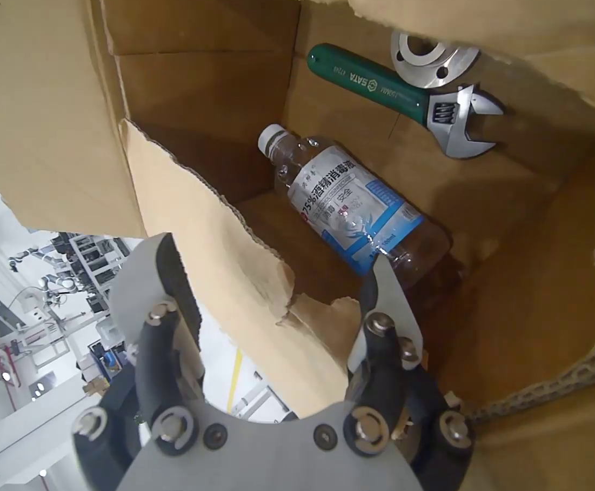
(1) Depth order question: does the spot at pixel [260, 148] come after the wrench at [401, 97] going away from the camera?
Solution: yes
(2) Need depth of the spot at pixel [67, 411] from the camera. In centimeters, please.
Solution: 385.0 centimeters
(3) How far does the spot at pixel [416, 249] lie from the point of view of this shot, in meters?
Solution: 0.193 meters
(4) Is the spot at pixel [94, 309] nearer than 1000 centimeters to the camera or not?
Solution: yes
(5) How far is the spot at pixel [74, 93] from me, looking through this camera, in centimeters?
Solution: 14.6 centimeters
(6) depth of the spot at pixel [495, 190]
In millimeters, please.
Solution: 180 millimeters
